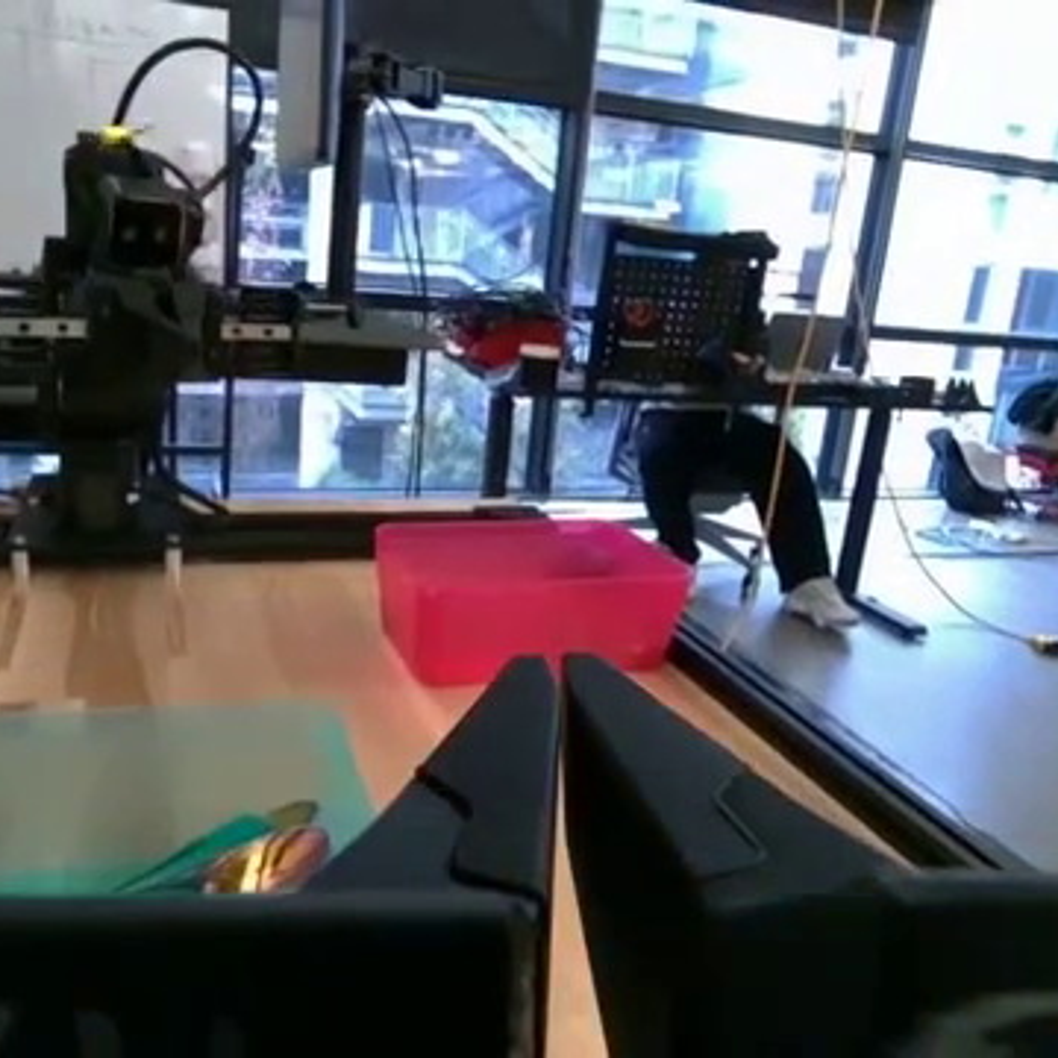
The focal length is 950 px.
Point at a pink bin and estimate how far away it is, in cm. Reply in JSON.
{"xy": [603, 586], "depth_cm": 58.5}
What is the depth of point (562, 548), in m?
0.705
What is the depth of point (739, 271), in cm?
249.2
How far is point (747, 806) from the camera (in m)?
0.068
